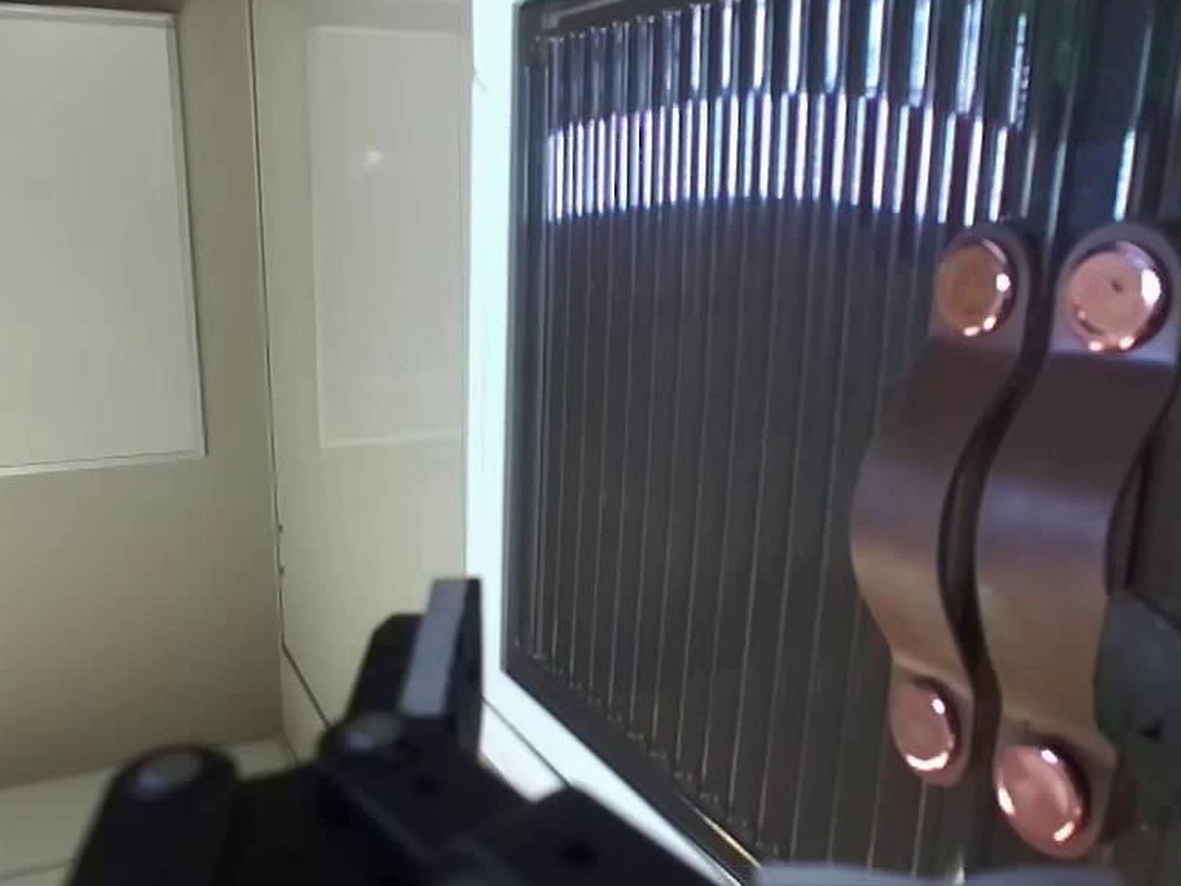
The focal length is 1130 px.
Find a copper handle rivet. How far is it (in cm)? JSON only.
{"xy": [974, 273], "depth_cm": 17.3}
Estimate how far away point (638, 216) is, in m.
0.272
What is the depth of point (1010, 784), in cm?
17.5
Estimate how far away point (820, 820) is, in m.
0.232
